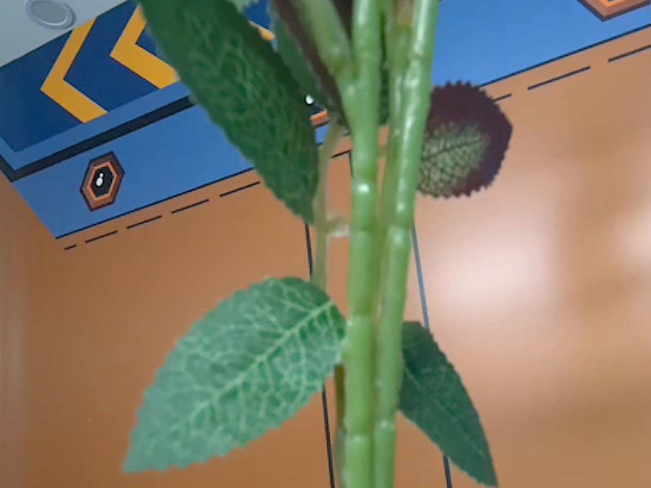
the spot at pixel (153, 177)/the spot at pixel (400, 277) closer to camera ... the spot at pixel (400, 277)
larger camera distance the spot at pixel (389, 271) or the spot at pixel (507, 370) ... the spot at pixel (507, 370)
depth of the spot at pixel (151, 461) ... 0.068 metres
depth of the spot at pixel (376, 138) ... 0.077 metres
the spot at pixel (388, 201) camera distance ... 0.076 metres
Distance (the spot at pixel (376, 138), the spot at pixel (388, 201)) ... 0.008 metres
